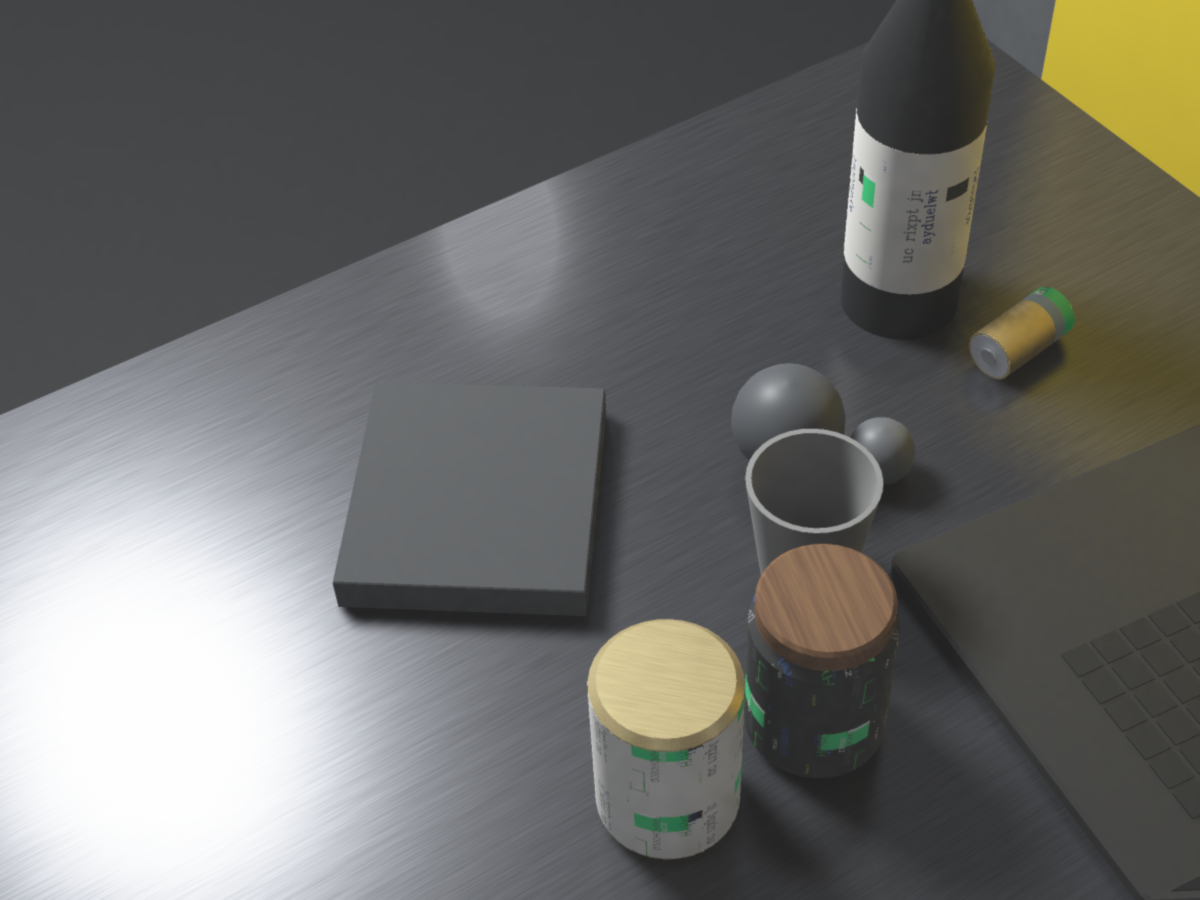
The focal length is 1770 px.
(1) I'm trying to tell which is farther from the camera, point column 871, row 797 or the battery at column 1021, row 332.
Solution: battery at column 1021, row 332
(2) The ball at column 784, row 406 is how far from the camera in cm? Just the number.
Solution: 100.5
(3) What's the distance from my viewpoint to the cup at column 811, row 492 in cm? Just the number.
Solution: 99.2
